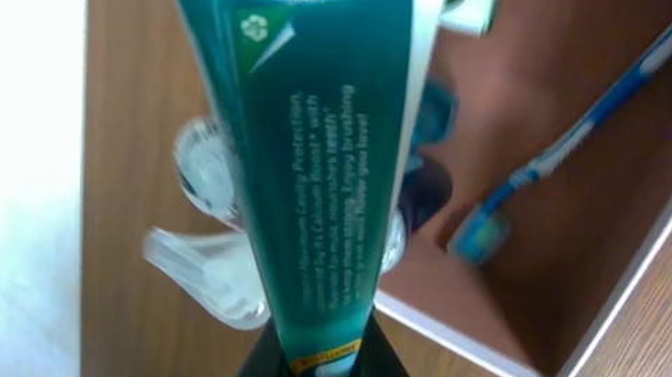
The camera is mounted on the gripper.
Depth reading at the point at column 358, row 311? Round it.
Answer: 3 inches
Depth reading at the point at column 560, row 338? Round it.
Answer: 9 inches
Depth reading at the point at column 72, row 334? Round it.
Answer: 22 inches
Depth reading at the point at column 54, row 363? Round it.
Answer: 22 inches
